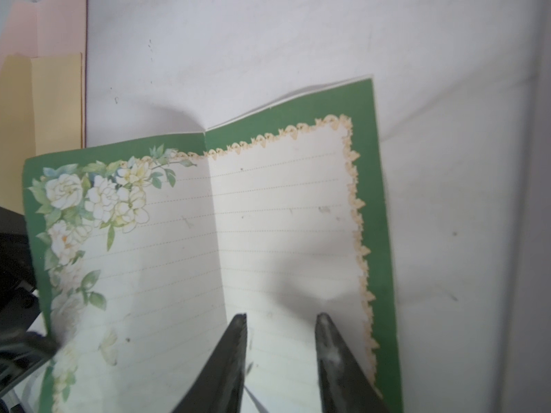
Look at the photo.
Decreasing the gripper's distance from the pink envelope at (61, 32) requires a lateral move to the left.
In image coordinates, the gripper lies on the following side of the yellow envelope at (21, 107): right.
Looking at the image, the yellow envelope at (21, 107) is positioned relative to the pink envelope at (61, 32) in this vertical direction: down.
